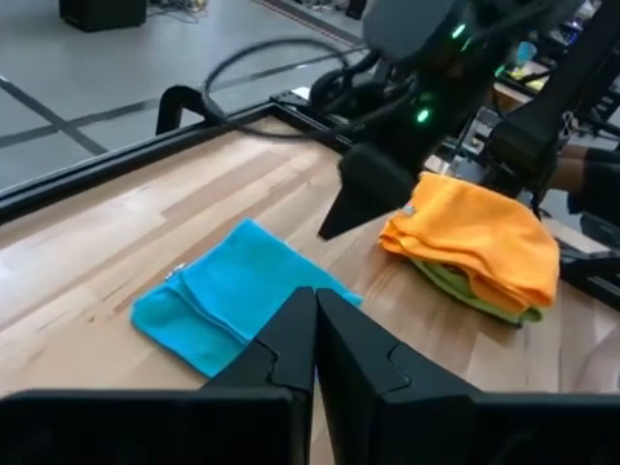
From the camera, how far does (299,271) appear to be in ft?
1.391

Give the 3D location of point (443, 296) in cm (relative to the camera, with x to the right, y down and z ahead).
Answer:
(15.1, 7.3, 48.5)

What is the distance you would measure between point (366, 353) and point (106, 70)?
3.108m

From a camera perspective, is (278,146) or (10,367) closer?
(10,367)

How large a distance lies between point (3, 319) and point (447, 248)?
16.49 inches

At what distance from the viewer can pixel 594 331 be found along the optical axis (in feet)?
1.745

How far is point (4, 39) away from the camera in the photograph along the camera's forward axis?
251.8 centimetres

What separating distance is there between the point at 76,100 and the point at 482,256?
246.4 centimetres

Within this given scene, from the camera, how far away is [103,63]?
106.75 inches

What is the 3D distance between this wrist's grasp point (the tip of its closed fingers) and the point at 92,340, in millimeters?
262

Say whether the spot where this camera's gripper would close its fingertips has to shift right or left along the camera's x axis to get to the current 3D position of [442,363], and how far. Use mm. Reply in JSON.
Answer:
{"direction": "right", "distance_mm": 122}

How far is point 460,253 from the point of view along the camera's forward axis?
467 millimetres

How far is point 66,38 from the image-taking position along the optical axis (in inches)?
111.46

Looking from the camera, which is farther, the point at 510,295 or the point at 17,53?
the point at 17,53

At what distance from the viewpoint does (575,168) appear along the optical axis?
56.3cm

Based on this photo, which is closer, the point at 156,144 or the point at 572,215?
the point at 156,144

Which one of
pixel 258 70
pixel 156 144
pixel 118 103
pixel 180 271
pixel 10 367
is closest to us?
pixel 10 367

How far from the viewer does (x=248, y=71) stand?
3377mm

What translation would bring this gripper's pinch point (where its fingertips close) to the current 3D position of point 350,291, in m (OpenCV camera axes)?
(0.039, 0.041, 0.331)

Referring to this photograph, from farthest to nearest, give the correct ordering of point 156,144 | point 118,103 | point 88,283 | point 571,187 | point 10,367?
point 118,103 → point 571,187 → point 156,144 → point 88,283 → point 10,367

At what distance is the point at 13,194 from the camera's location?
365mm

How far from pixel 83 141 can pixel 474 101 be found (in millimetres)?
2139

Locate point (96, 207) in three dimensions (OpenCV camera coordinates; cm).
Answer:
(-21.6, -2.5, 40.8)

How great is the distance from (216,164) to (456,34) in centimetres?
35.5

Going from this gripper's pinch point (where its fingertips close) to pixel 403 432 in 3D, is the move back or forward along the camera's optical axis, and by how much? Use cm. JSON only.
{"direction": "back", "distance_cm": 5.8}

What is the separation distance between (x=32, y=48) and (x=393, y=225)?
9.888 feet

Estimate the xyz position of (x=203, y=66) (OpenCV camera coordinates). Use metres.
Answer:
(-0.831, -1.289, 3.203)
